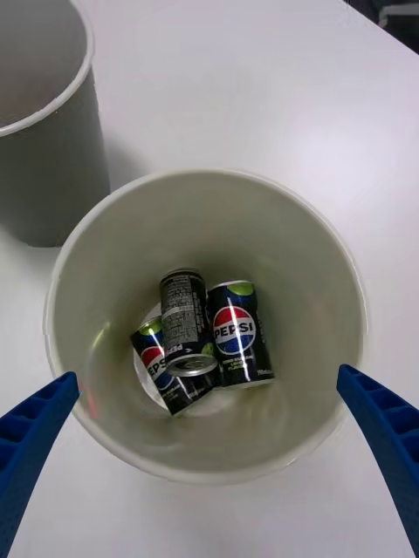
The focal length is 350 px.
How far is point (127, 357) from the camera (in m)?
0.375
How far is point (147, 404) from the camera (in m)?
0.355
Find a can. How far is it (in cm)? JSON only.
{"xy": [238, 334], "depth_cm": 33.7}
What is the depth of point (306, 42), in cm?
64.2
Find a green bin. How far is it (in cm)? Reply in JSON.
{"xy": [105, 436], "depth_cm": 18.8}
